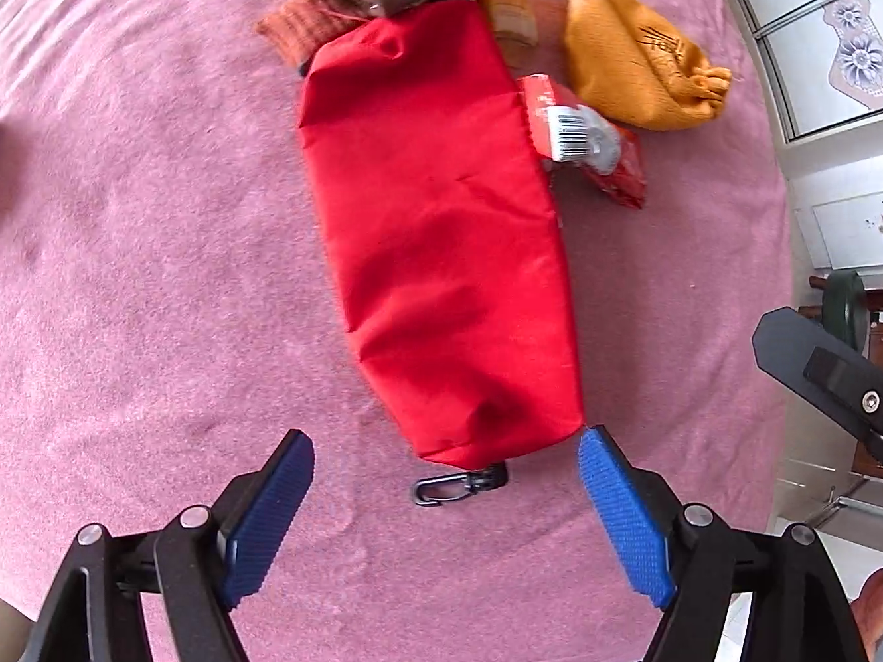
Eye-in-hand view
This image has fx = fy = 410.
the long red fabric pouch at 437,230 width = 9.3 centimetres
the pink bedspread at 112,296 observed depth = 14.5 centimetres
d(the long red fabric pouch at 437,230, the pink bedspread at 112,296) = 15.7 centimetres
